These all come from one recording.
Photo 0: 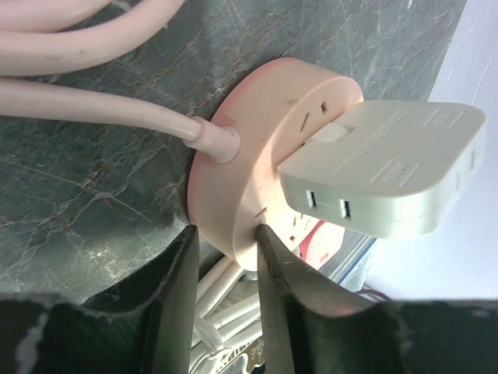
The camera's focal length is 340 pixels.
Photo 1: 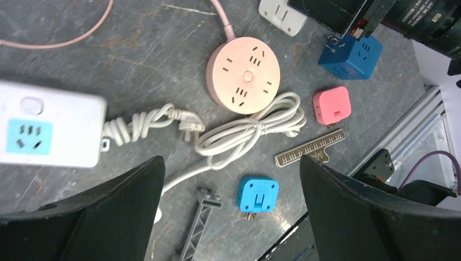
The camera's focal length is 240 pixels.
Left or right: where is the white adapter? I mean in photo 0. right
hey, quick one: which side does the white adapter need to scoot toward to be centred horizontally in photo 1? right
